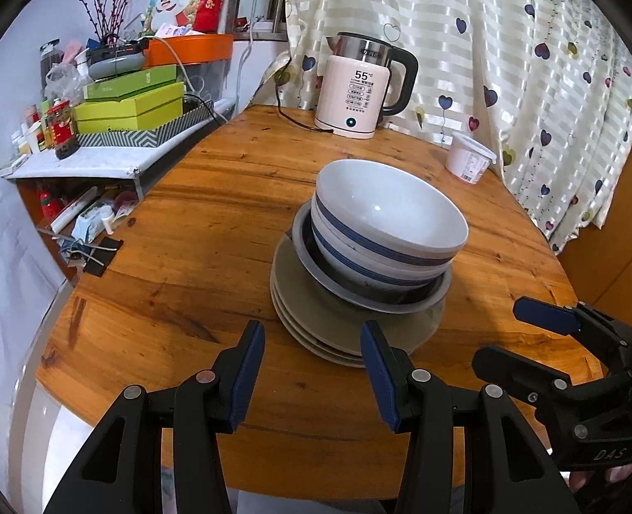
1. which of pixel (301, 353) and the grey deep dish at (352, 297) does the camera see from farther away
pixel (301, 353)
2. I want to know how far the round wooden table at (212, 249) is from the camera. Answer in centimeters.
23.6 cm
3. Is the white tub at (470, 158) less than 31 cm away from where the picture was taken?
no
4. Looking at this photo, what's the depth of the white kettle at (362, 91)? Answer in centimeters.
43.9 cm
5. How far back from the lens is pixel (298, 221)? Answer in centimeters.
18.5 cm
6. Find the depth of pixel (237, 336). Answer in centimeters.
18.2 cm
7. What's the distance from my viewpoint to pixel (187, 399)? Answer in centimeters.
6.2 cm
